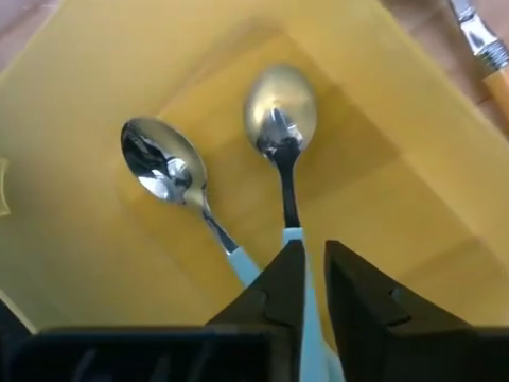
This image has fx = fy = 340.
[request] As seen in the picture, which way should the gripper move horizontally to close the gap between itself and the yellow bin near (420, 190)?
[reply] right
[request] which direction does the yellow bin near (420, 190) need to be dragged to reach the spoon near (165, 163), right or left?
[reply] left
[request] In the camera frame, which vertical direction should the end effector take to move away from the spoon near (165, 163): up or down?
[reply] down
